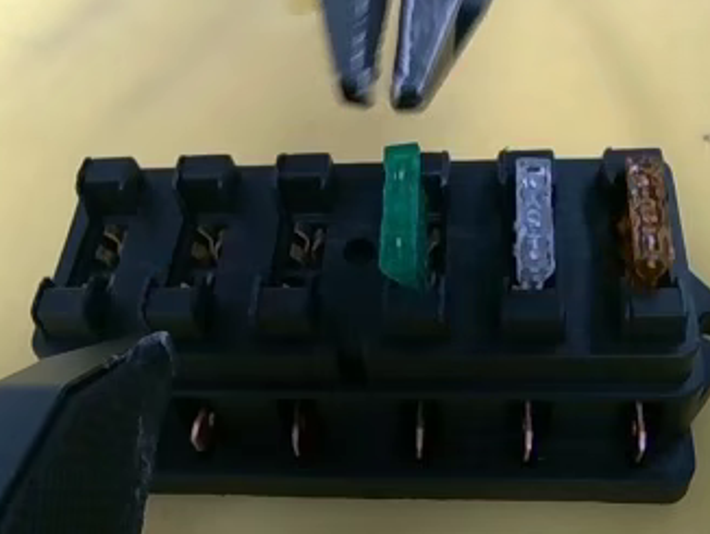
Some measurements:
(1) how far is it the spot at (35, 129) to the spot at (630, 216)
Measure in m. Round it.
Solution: 0.12 metres
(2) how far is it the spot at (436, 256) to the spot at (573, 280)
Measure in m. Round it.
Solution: 0.02 metres
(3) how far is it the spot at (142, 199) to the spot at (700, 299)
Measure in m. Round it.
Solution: 0.09 metres
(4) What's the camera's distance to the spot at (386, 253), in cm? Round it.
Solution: 11 centimetres
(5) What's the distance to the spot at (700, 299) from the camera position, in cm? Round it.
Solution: 13 centimetres
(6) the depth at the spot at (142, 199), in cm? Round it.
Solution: 14 centimetres
